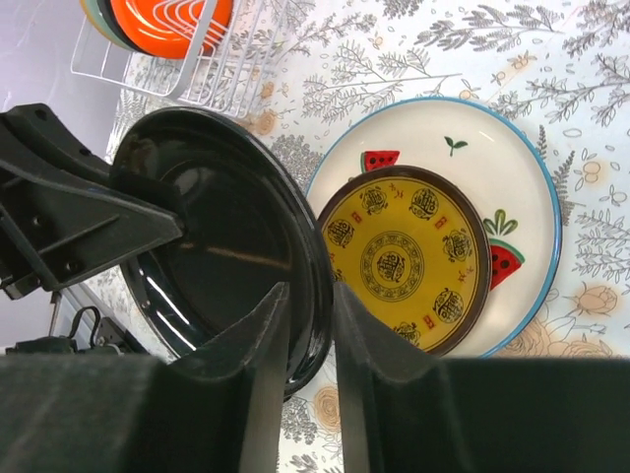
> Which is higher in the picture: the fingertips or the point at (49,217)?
the point at (49,217)
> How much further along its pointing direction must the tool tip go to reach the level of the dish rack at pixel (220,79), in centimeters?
40.5 centimeters
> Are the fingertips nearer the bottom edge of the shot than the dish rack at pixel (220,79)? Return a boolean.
true
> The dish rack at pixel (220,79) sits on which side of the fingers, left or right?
left
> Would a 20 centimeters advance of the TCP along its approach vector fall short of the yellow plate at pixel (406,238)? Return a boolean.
false
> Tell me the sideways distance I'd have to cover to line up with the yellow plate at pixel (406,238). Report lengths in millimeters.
70 millimeters to the right
